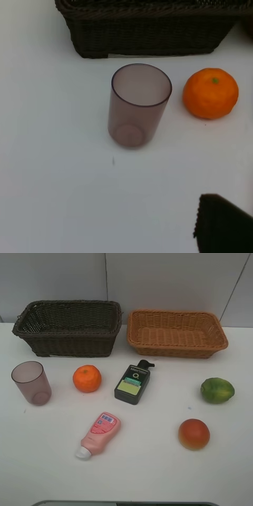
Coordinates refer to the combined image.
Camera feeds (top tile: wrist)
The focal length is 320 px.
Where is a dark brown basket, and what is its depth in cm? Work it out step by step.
Location: (147, 31)
Opposite edges: (69, 29), (230, 29)
Apparent span = 230 - 69 = 161 px
Actual span ≈ 24.0 cm
Distance = focal length · actual span / apparent span = 320 · 24.0 / 161 = 47.7 cm
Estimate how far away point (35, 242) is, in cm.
36.2
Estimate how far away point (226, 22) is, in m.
0.47
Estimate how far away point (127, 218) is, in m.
0.38
